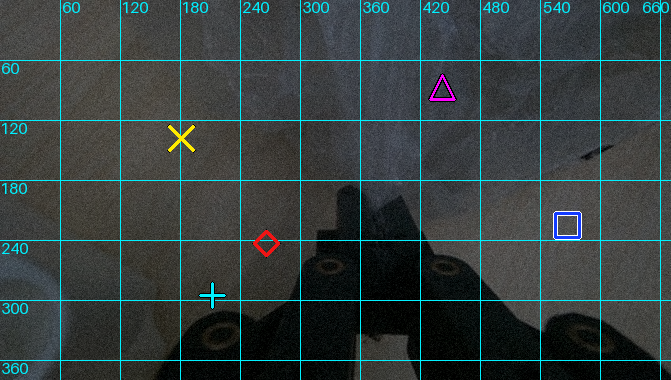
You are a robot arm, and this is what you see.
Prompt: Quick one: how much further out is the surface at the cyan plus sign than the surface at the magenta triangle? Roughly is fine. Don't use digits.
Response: Three centimetres

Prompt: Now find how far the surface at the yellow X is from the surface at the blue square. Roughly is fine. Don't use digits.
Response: Seventeen centimetres

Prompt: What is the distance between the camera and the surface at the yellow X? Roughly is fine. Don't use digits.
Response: Fifteen centimetres

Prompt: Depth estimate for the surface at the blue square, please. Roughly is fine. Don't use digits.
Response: Fourteen centimetres

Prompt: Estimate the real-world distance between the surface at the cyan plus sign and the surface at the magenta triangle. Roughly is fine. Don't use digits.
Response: Eleven centimetres

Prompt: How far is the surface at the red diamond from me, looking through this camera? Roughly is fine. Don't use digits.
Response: Fourteen centimetres

